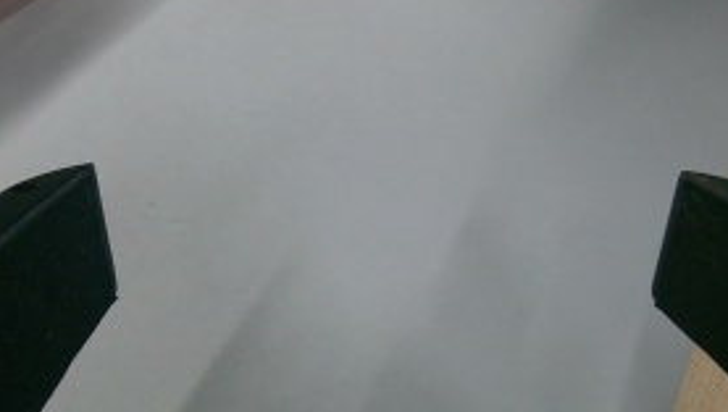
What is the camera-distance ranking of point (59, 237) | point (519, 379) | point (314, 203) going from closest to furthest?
point (59, 237)
point (519, 379)
point (314, 203)

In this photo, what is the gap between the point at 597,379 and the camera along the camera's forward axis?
129 millimetres

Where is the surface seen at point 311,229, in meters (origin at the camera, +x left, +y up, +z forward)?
(0.014, -0.006, 0.147)

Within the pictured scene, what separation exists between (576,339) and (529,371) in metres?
0.014

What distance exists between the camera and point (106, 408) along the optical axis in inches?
4.82

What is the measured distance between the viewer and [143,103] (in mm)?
167

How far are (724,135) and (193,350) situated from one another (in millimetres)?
157

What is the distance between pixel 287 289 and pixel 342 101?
0.202 ft

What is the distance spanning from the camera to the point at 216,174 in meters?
0.155

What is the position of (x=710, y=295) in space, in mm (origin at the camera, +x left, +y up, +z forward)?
(-46, -12, 76)

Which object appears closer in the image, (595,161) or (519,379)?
(519,379)

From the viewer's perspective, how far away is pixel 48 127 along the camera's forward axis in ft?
0.531

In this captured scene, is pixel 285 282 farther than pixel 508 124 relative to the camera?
No

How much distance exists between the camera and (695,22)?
0.192m

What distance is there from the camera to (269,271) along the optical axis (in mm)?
141

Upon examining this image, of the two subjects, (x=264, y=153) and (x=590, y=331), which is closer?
(x=590, y=331)

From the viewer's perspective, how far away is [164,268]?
14.0 centimetres

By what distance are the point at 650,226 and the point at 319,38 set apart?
0.112 meters

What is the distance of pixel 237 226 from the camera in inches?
5.77

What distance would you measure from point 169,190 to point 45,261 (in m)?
0.080

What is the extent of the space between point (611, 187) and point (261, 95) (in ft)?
0.336

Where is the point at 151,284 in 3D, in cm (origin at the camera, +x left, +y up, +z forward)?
(5.2, -1.9, 13.8)

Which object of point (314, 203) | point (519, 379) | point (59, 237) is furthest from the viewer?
point (314, 203)
